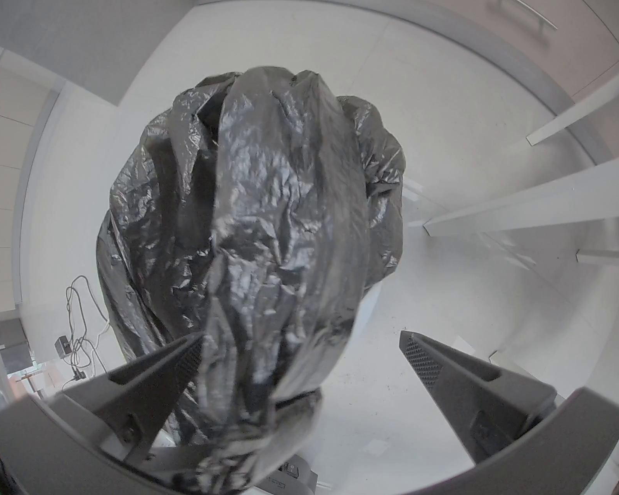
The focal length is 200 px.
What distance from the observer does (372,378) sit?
0.353 m

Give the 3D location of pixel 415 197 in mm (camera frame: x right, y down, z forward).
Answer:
(191, -87, 330)

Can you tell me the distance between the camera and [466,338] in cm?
32.2

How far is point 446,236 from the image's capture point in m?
0.326

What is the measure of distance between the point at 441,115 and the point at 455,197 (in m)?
0.171

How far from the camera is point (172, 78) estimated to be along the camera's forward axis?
396mm

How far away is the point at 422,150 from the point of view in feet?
1.057

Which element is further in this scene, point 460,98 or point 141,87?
point 141,87

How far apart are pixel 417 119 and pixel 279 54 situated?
13.87 inches

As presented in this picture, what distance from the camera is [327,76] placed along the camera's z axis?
0.339 meters

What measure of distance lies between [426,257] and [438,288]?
0.064m

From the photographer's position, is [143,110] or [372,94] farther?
[143,110]

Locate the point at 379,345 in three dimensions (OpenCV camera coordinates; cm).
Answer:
(13.2, 18.6, 35.0)

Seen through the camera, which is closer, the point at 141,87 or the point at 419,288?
the point at 419,288

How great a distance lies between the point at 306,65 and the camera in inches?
13.53

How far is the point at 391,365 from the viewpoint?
1.138ft

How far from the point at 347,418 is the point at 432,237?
0.418m

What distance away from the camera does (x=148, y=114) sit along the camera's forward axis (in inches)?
16.08

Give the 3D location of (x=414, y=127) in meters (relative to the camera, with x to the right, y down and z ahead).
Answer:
(0.204, -0.226, 0.321)

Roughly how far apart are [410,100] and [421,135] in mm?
83

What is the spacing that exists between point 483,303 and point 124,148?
0.994m
